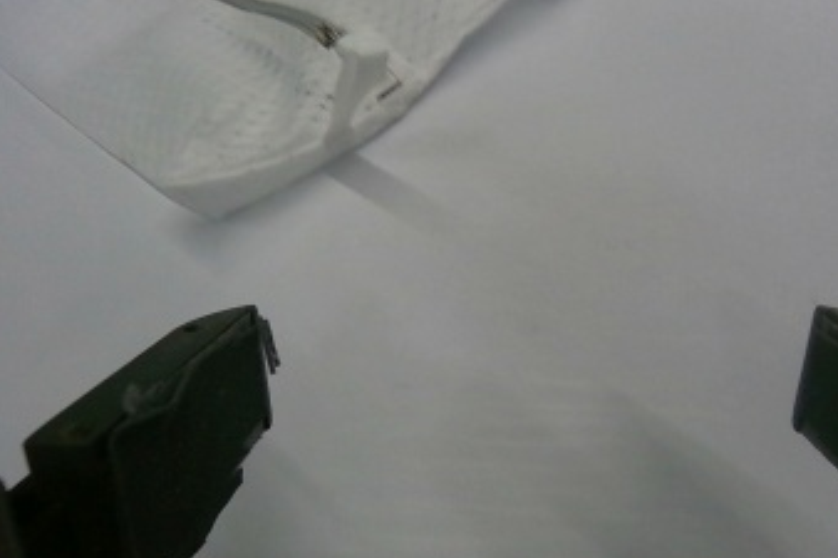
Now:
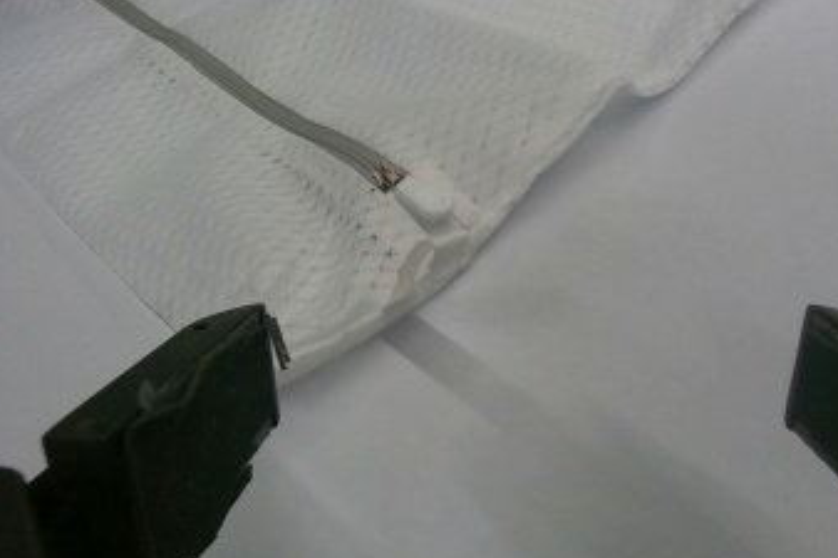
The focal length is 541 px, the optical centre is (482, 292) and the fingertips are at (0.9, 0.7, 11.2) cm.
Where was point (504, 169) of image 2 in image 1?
[436, 31]
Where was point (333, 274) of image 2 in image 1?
[280, 114]
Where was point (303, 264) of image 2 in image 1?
[253, 107]
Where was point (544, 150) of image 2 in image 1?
[472, 13]
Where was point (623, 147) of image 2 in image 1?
[545, 21]
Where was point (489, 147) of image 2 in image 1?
[422, 11]
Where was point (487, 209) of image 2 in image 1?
[421, 67]
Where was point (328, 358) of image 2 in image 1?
[277, 186]
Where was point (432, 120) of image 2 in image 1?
out of view
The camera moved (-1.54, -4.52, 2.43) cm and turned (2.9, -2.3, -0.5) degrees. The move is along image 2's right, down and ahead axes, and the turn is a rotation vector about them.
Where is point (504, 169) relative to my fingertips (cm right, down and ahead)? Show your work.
In image 1: (436, 31)
Lens distortion: small
Corrected for the turn = (436, 31) rotated by (-2.9, 2.3, 0.5) degrees = (461, 64)
Disparity in y = 64 - 169 = -105 px
Pixels from centre = 64 - 292 = -228 px
Depth = (focal length * move down - pixels from centre * move ahead) / disparity = (541 * (-4.52) - (-228) * 2.43) / (-105) = (-2445.32 - (-554.04)) / (-105) = -1891.28 / (-105) = 18.0 cm
Right of the camera = (x - centre x) * depth / focal length = (504 - 482) * 18.0 / 541 = 0.7 cm
Down from the camera = (y - centre y) * depth / focal length = (169 - 292) * 18.0 / 541 = -4.1 cm
From the fingertips = (right, down, depth) - fingertips = (0.7, -4.1, 18.0) - (0.9, 0.7, 11.2) = (-0.2, -4.8, 6.8) cm
Between the fingers? no
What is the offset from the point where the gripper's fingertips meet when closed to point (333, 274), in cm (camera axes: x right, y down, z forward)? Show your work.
In image 1: (280, 114)
Lens distortion: small
Corrected for the turn = (280, 114) rotated by (-2.9, 2.3, 0.5) degrees = (309, 144)
Disparity in y = 144 - 274 = -130 px
Pixels from centre = 144 - 292 = -148 px
Depth = (focal length * move down - pixels from centre * move ahead) / disparity = (541 * (-4.52) - (-148) * 2.43) / (-130) = (-2445.32 - (-359.64)) / (-130) = -2085.68 / (-130) = 16.0 cm
Right of the camera = (x - centre x) * depth / focal length = (333 - 482) * 16.0 / 541 = -4.4 cm
Down from the camera = (y - centre y) * depth / focal length = (274 - 292) * 16.0 / 541 = -0.5 cm
From the fingertips = (right, down, depth) - fingertips = (-4.4, -0.5, 16.0) - (0.9, 0.7, 11.2) = (-5.3, -1.2, 4.8) cm
Between the fingers? no
